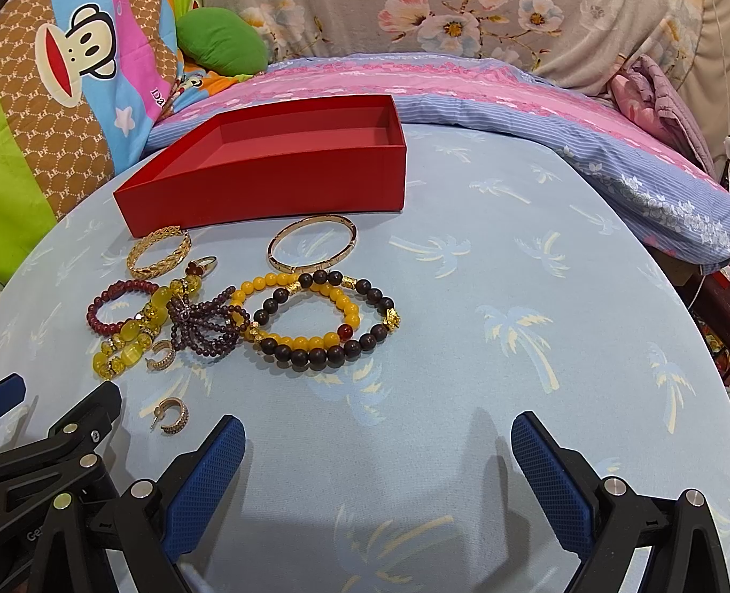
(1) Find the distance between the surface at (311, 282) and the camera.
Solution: 17.3 cm
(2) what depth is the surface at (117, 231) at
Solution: 26.5 cm
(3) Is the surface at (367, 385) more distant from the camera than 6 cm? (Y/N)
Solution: Y
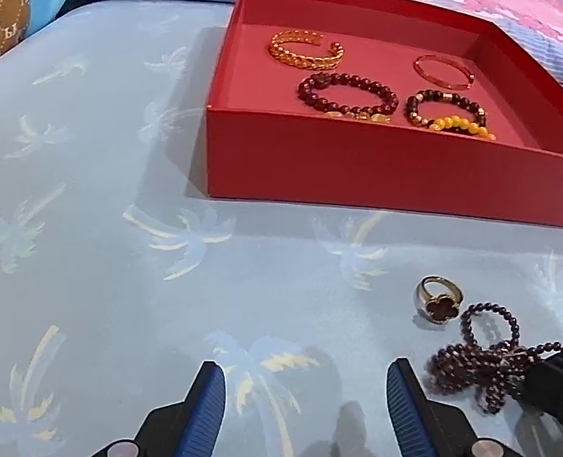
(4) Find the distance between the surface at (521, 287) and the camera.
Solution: 18.6 cm
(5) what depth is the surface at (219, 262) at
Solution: 17.7 cm
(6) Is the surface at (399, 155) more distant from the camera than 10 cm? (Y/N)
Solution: Y
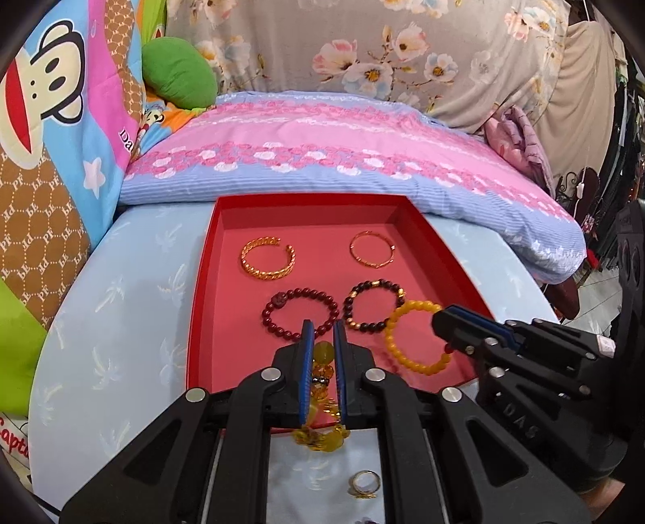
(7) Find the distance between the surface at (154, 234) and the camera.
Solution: 27.7 cm
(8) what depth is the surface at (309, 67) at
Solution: 78.7 cm
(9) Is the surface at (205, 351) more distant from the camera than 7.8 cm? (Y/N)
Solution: Y
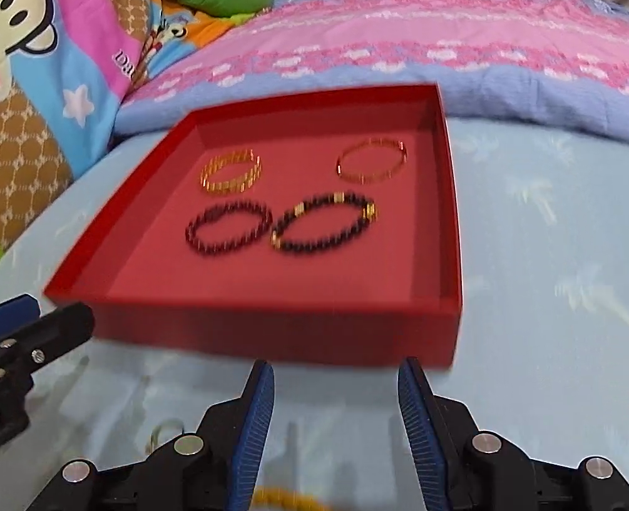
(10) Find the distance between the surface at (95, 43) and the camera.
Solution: 45.3 cm
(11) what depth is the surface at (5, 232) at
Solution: 34.3 cm
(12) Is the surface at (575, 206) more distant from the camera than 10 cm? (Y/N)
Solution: Y
